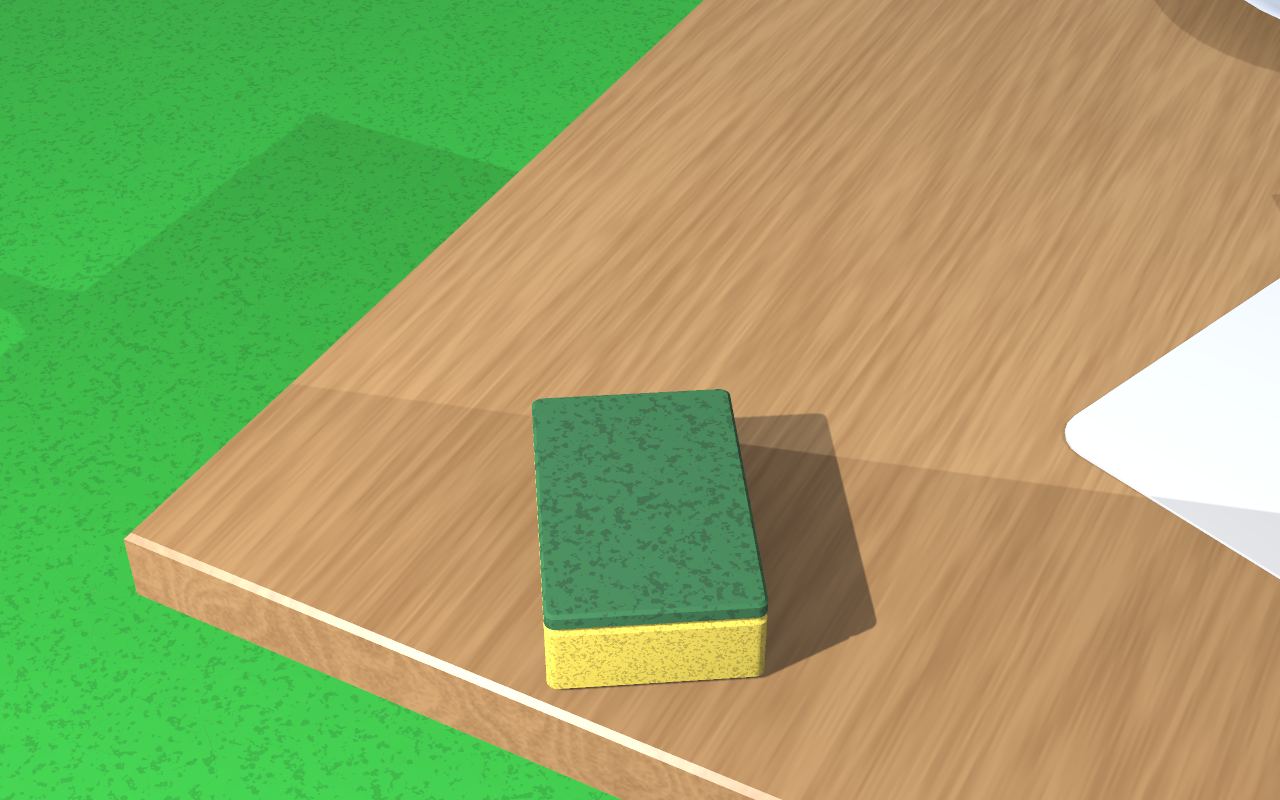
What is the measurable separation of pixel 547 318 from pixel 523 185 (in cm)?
9.2

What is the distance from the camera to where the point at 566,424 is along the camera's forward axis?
59.0cm

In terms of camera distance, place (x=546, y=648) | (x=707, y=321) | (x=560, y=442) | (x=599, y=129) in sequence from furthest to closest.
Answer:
(x=599, y=129), (x=707, y=321), (x=560, y=442), (x=546, y=648)

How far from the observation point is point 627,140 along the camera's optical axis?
30.87 inches

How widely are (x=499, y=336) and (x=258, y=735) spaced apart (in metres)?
1.02

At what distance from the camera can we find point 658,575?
53.7 cm

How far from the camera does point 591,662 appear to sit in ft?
1.76

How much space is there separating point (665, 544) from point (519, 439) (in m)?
0.10

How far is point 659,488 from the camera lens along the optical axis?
56.6 centimetres

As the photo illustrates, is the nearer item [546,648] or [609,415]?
[546,648]

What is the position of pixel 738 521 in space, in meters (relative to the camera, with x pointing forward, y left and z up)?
(0.555, -0.030, -0.036)

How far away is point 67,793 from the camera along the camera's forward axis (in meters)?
1.56

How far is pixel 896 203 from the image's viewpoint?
74.6 cm

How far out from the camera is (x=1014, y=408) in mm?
646

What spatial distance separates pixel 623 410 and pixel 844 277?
5.82 inches

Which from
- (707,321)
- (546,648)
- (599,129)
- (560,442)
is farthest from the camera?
(599,129)

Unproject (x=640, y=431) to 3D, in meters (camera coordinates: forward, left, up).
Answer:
(0.587, 0.000, -0.010)

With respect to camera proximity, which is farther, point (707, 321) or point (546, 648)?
point (707, 321)

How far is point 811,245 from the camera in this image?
723mm

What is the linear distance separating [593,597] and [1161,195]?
0.34m

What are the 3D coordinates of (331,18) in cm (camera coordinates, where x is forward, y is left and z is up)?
(262.3, 43.7, 54.1)
